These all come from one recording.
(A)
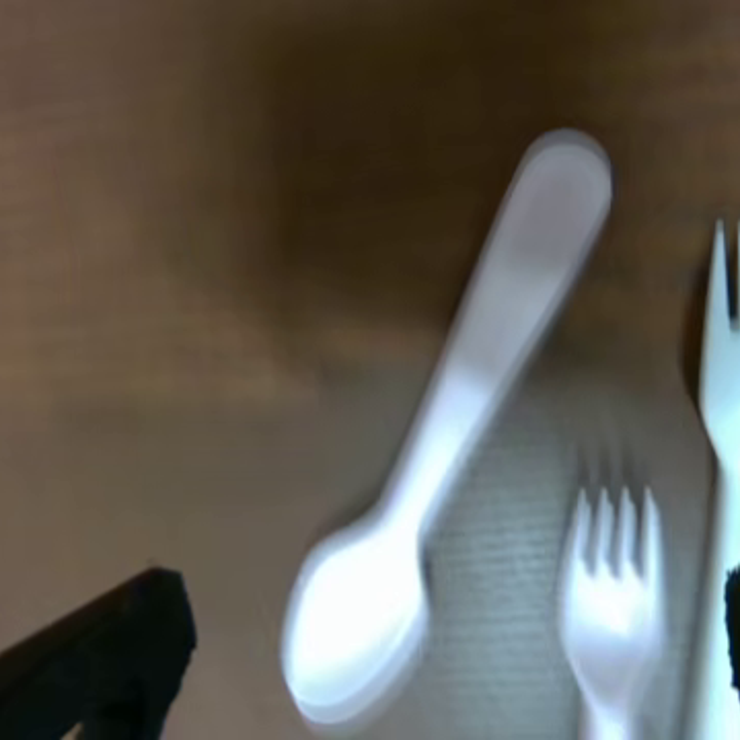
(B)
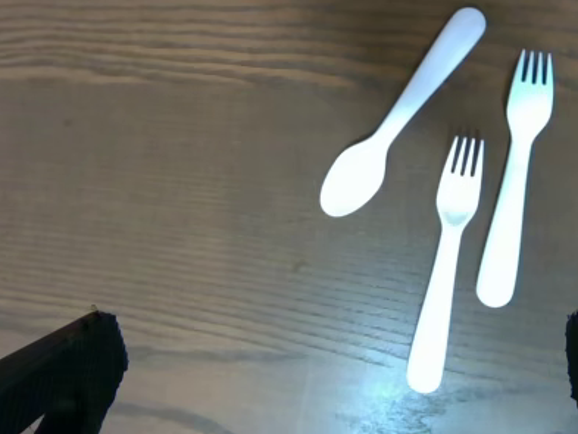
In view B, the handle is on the right.
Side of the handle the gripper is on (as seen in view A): left
